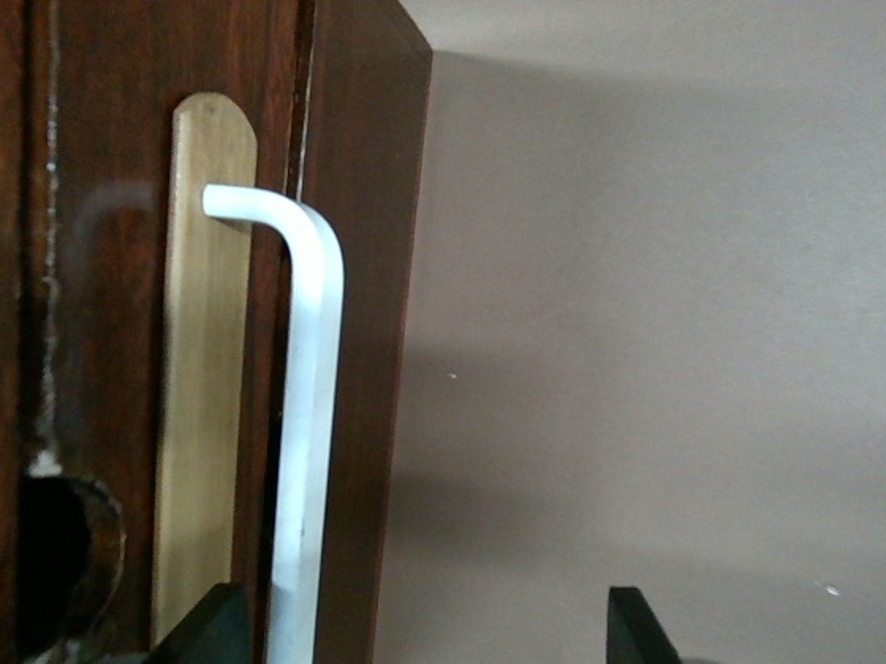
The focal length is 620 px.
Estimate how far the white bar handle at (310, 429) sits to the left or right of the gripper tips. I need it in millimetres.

Close to 26 mm to the left.

